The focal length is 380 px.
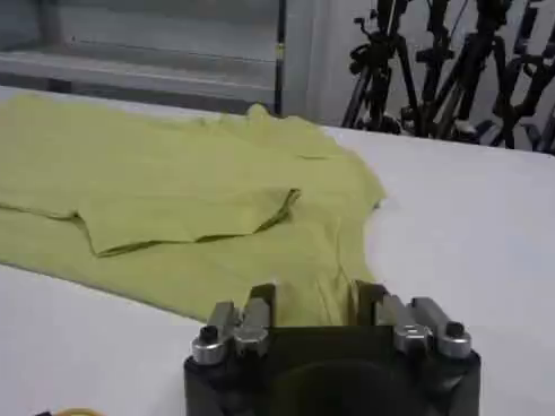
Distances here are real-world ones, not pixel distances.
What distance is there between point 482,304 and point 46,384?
0.253 m

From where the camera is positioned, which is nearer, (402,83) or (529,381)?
(529,381)

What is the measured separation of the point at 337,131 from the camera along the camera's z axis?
0.534 meters

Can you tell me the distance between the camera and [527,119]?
118.6cm

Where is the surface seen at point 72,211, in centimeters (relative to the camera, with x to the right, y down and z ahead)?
(-16.2, 0.3, 31.2)

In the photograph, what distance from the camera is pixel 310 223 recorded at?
0.307 m

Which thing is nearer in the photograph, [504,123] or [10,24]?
[504,123]

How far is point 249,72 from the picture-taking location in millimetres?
1167

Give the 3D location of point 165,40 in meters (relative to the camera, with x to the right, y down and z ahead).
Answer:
(-0.389, -0.588, 1.357)

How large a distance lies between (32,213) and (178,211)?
0.370ft

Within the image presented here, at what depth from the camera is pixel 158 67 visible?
3.842 ft

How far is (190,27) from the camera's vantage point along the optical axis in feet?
4.321

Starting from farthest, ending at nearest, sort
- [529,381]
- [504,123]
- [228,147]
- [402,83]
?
[402,83] > [504,123] > [228,147] > [529,381]

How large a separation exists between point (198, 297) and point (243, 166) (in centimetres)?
20.2

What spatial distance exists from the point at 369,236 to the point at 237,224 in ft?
0.353

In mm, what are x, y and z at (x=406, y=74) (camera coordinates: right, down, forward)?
(373, -386, 1056)

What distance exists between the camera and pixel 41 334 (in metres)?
0.211

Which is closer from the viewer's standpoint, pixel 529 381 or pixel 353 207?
pixel 529 381

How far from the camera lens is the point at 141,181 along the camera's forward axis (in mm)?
369

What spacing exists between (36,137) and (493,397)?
501 millimetres

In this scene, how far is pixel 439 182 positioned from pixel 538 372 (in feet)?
0.799

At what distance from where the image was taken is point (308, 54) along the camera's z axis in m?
1.309

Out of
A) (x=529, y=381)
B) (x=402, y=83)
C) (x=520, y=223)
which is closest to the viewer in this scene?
(x=529, y=381)
